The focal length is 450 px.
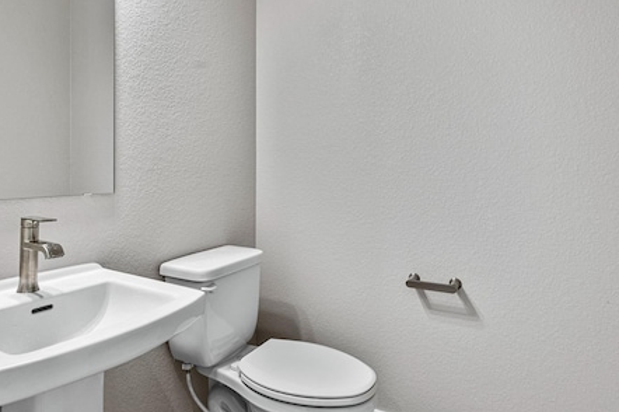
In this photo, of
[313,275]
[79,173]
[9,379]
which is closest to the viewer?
[9,379]

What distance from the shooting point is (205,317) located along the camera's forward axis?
1504 mm

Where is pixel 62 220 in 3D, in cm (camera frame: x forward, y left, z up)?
(123, 70, -4)

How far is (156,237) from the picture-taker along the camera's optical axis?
151 cm

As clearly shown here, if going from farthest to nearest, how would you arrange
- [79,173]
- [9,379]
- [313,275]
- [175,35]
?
[313,275], [175,35], [79,173], [9,379]

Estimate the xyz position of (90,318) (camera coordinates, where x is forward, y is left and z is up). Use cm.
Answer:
(116, 57, -29)

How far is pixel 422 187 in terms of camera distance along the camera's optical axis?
1697 millimetres

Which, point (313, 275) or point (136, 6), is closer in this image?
point (136, 6)

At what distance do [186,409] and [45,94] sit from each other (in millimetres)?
1222

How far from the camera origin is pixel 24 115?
1.14 metres

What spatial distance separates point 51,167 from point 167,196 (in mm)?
415

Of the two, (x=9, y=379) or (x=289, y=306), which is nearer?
(x=9, y=379)

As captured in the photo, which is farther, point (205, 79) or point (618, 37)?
point (205, 79)

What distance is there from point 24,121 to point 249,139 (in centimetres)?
97

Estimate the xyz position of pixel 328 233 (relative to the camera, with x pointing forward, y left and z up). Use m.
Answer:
(1.89, -0.08, -0.11)

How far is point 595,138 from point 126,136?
1.49 meters

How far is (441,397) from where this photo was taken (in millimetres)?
1749

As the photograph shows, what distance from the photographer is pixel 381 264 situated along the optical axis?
1800 mm

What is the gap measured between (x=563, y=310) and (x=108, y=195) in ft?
4.94

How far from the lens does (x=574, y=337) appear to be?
1.53 m

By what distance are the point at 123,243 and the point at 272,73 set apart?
39.1 inches

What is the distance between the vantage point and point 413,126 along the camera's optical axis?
169 centimetres

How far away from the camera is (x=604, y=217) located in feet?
4.79
